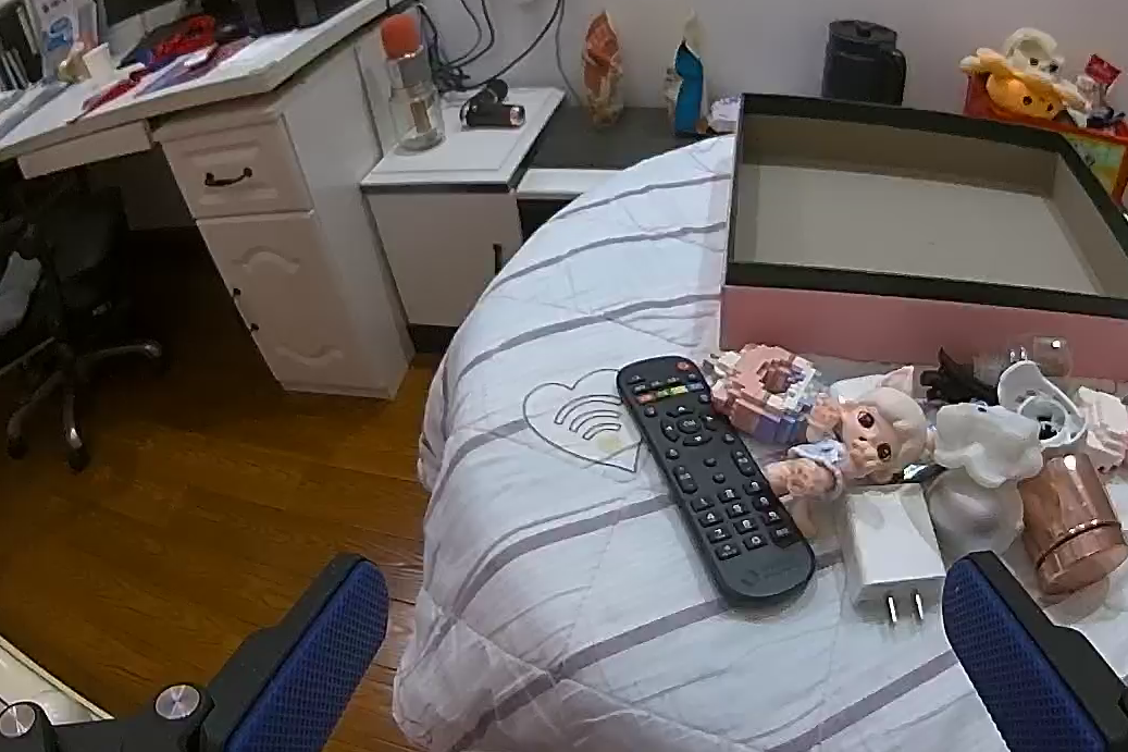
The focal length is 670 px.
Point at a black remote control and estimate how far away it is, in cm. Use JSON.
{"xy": [757, 554], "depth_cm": 27.1}
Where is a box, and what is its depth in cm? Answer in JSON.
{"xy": [895, 235], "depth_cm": 44.8}
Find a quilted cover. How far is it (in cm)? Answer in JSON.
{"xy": [575, 663], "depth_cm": 25.7}
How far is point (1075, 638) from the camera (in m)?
0.076
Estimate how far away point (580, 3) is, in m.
1.197
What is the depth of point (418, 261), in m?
1.224
